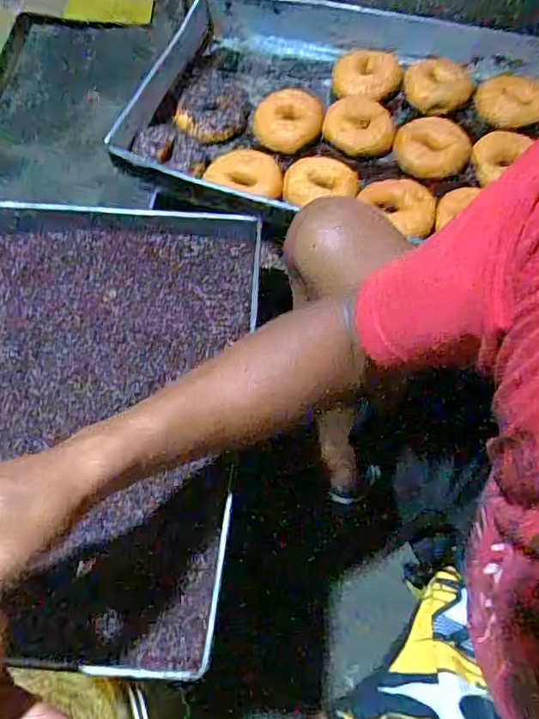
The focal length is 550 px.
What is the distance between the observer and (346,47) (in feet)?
2.848

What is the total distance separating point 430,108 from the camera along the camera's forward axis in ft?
2.622

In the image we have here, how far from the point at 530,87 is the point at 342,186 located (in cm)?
36.1

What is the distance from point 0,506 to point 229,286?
0.365 metres

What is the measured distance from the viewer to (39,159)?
142.6 centimetres

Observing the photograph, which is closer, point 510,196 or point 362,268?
point 510,196

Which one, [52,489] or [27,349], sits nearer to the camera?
[52,489]

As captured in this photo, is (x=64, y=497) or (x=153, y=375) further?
(x=153, y=375)

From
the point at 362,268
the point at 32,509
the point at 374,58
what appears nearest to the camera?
the point at 32,509

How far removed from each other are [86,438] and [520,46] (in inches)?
33.57

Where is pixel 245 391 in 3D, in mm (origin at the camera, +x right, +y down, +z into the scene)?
(-18, 24, 410)

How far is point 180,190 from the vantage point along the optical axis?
0.759m

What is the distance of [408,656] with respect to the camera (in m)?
0.527

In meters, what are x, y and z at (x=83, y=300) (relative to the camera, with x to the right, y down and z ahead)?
(-0.208, -0.066, 0.616)

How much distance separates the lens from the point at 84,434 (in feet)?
1.181

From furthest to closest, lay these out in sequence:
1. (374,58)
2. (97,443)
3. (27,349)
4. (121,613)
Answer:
1. (374,58)
2. (27,349)
3. (121,613)
4. (97,443)

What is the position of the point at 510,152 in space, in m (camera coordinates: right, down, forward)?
(0.330, -0.284, 0.755)

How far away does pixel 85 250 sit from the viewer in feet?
2.113

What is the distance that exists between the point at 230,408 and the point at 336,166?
0.461m

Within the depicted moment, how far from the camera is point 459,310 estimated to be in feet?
1.187

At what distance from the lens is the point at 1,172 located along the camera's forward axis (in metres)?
1.481

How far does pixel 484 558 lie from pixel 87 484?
11.69 inches

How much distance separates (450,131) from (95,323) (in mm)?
552
